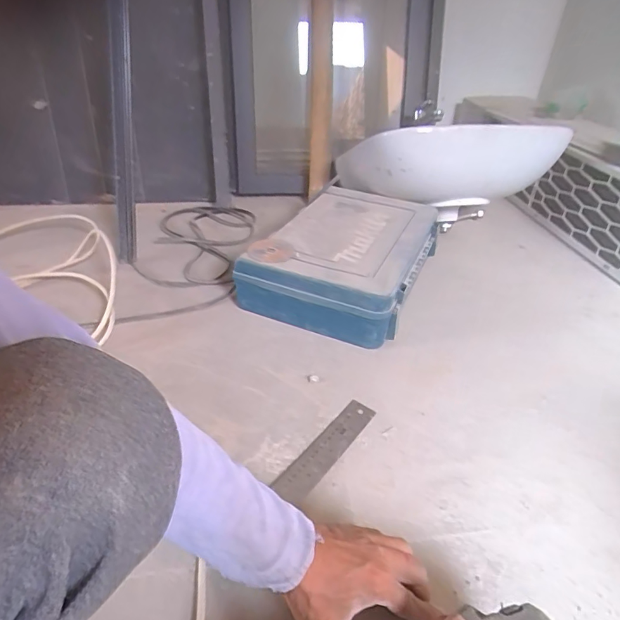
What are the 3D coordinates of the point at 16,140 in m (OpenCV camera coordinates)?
(-0.741, -0.429, 1.126)

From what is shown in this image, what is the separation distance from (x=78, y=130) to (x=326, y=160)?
632 millimetres

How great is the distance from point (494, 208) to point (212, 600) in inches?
48.01

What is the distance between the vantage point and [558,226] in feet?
4.040

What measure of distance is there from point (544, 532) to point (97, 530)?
1.762ft

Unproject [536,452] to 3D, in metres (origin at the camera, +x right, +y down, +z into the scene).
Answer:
(0.316, 0.199, 0.622)

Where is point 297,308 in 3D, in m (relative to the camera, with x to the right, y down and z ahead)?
(-0.023, -0.003, 0.796)

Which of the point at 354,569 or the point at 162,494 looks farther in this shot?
the point at 354,569

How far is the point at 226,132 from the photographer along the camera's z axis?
1.145 metres

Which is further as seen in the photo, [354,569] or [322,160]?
[322,160]

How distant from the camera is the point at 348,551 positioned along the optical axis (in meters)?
0.384

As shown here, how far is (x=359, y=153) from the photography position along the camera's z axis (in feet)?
3.344

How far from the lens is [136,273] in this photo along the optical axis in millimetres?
940

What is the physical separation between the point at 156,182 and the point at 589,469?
1146 millimetres

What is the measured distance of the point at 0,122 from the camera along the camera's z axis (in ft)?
3.638

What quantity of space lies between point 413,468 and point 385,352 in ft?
0.757

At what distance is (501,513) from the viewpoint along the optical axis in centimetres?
54.9

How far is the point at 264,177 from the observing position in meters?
1.286

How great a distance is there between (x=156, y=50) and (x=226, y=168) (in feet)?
1.034

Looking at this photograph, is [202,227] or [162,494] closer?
[162,494]

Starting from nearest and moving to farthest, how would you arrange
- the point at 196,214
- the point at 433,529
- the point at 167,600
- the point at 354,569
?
1. the point at 354,569
2. the point at 167,600
3. the point at 433,529
4. the point at 196,214

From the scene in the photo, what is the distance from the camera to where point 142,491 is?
0.190 metres

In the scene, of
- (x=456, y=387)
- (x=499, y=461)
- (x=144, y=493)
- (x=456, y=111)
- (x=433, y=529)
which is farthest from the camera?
(x=456, y=111)
